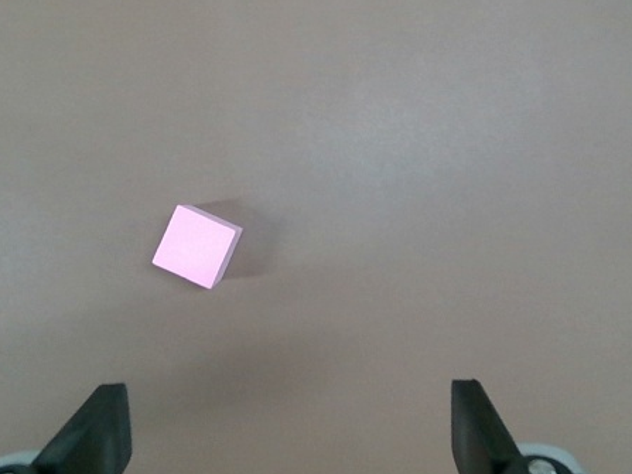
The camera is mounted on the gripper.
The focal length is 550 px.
| the pink block from gripper fingertips | 36 centimeters |
